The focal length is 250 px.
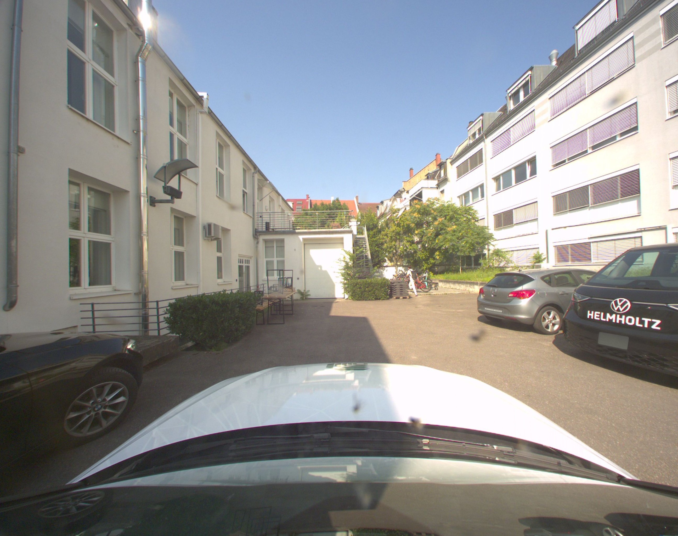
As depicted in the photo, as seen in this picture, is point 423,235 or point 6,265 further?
point 423,235

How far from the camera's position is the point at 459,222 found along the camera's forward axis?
20.1 meters

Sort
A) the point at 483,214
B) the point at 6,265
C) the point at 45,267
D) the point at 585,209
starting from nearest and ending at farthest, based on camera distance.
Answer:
the point at 6,265, the point at 45,267, the point at 585,209, the point at 483,214

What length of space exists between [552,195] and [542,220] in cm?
153

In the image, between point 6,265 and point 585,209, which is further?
point 585,209

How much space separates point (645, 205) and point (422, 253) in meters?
12.9

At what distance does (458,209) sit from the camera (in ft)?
72.0

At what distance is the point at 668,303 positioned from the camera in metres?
3.21

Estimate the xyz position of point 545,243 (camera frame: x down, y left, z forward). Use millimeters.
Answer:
(-1480, -13042, 16427)

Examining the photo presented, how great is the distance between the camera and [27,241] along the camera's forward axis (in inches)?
163

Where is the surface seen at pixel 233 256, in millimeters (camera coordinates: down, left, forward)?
(-472, 5206, 11944)

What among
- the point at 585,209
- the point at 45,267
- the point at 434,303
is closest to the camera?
the point at 45,267

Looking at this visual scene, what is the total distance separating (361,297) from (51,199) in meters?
10.8

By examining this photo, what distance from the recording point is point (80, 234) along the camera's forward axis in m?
5.36

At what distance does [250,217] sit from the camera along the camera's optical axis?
14.4 metres

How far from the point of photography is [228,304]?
5.09 m

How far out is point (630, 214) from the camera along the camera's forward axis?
1209cm

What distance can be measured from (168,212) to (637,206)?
764 inches

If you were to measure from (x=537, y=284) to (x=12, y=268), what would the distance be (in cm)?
984

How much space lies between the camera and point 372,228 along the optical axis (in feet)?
87.4

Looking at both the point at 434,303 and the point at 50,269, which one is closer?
the point at 50,269

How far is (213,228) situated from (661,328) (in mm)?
10938

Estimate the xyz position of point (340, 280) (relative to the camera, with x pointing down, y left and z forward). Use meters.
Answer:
(0.88, 0.20, 15.70)
